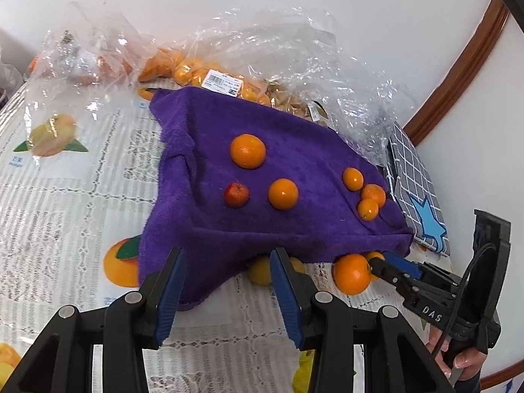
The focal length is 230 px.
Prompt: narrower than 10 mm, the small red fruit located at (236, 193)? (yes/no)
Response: No

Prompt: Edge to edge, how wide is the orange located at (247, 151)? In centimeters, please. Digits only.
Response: 3.9

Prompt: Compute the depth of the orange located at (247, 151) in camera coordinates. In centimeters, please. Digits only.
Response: 24.3

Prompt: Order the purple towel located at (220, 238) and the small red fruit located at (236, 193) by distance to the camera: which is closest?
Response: purple towel

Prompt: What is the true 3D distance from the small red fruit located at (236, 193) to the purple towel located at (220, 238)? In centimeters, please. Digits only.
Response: 6.4

